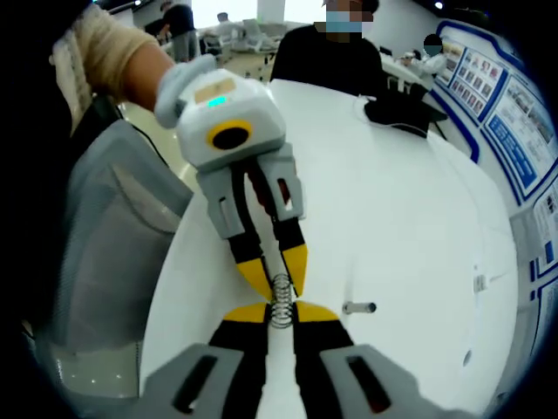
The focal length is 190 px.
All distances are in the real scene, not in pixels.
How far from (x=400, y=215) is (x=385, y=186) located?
60 mm

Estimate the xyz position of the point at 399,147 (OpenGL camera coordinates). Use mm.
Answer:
(283, 162, -355)

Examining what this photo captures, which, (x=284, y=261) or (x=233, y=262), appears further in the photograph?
(x=233, y=262)

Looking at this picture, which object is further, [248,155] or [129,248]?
[129,248]

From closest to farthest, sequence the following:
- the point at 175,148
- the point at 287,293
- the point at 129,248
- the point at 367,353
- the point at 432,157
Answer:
the point at 367,353, the point at 287,293, the point at 129,248, the point at 432,157, the point at 175,148

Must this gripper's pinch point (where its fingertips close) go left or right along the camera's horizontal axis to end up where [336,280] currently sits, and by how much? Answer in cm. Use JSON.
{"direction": "right", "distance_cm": 6.5}

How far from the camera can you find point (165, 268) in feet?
0.665

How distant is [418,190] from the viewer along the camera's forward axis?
0.297 metres

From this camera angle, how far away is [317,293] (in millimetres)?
204

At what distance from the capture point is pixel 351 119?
0.384 metres

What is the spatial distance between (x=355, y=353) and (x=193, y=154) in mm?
126

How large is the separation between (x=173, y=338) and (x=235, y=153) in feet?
0.738

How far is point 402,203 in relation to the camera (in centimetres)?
27.7

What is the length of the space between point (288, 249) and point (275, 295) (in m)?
0.039

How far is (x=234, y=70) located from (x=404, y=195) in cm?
319.1

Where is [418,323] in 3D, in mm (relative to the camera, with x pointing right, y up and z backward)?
(204, -162, -183)

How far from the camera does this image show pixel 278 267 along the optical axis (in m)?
0.217

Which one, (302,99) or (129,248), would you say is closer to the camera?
(129,248)

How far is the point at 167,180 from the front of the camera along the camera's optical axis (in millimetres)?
215

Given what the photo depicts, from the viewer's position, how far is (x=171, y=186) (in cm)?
22.2

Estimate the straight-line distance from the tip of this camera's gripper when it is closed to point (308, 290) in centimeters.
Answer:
8.9

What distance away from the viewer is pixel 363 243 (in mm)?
238

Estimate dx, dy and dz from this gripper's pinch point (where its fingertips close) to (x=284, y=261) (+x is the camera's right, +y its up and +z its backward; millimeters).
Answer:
(-2, 24, -22)

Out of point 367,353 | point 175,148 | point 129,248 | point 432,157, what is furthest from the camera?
point 175,148

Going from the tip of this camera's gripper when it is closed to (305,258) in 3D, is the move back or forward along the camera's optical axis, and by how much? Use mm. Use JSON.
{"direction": "forward", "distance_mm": 19}

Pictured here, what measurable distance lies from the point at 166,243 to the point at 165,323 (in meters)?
0.138

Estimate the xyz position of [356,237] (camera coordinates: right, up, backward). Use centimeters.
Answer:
(10.4, -3.1, -24.2)
